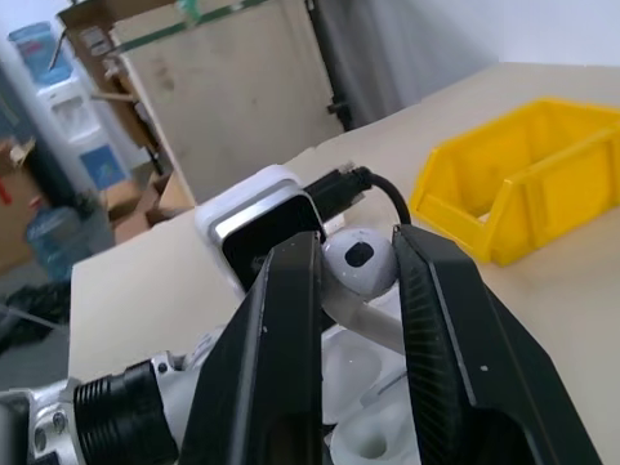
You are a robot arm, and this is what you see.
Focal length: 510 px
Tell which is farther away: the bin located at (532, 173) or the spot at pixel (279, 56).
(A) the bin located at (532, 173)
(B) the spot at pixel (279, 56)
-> B
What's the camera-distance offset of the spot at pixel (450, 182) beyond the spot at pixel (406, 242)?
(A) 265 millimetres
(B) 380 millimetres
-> B
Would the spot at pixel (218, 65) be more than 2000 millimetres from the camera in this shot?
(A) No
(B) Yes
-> A
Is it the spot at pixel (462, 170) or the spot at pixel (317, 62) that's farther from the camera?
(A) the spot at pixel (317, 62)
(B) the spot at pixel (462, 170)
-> A
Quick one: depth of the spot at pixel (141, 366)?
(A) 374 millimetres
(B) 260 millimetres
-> B
